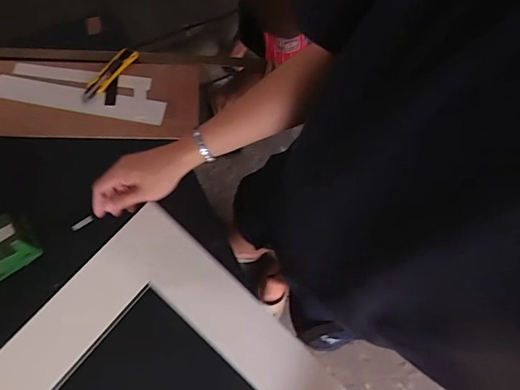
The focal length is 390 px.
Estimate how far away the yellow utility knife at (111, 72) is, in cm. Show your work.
Edges: (83, 101), (135, 49)
True size parallel to the image plane ≈ 15.6 cm
Apparent size = sqrt((135 - 83)^2 + (101 - 49)^2) = 74 px
Depth = focal length * true size / apparent size = 390 * 15.6 / 74 = 82.2 cm
